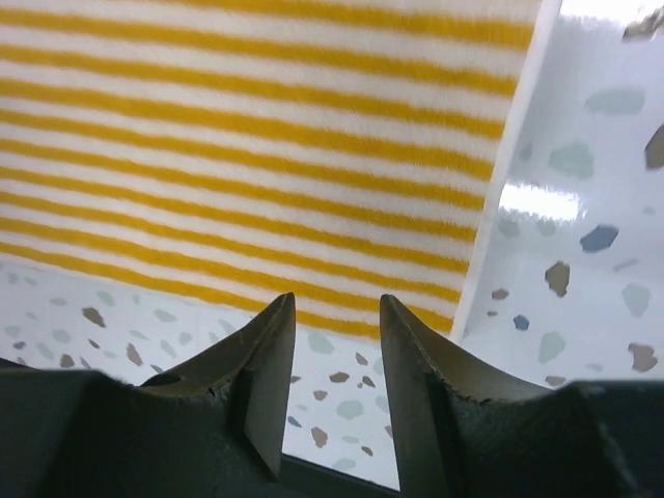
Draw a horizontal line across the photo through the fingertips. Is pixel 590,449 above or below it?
below
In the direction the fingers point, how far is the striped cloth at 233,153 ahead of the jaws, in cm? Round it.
about 9 cm
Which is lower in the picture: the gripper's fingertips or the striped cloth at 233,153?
the gripper's fingertips
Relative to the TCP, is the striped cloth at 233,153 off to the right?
no
